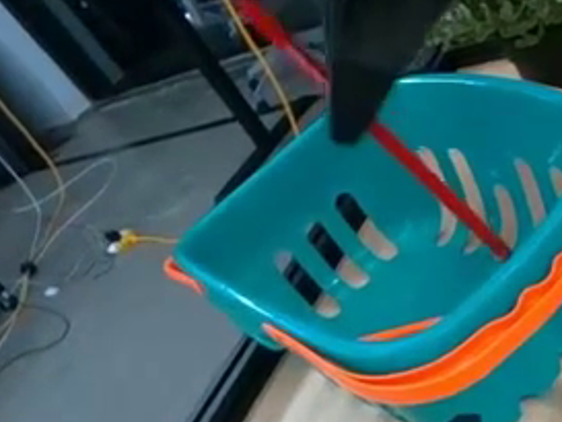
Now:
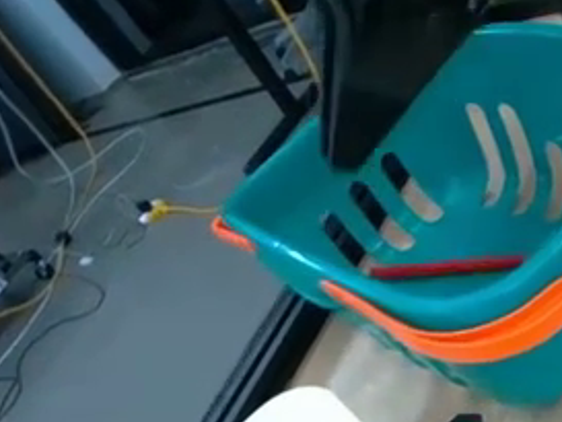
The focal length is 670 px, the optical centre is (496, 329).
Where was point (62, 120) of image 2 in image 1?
[30, 149]
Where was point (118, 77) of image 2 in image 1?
[88, 106]
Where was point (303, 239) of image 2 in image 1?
[251, 282]
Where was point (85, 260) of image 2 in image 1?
[50, 291]
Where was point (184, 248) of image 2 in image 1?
[152, 278]
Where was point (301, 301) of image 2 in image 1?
[253, 342]
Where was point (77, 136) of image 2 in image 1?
[44, 165]
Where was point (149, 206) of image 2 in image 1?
[118, 236]
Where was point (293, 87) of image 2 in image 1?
[265, 118]
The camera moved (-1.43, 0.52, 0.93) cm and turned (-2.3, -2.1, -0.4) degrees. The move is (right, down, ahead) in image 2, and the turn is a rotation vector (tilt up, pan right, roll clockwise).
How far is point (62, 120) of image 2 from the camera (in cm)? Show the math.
Match in image 1: (30, 149)
Lens distortion: too large to triangulate
Estimated depth ≈ 409.1 cm
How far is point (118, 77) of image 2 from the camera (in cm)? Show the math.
Match in image 1: (88, 106)
Lens distortion: small
Corrected for the turn = (88, 106) rotated by (2.3, 2.1, 0.4) degrees = (117, 78)
Shift in x = 117 − 118 = -1 px, too small to triangulate
Estimated depth ≈ 477.2 cm
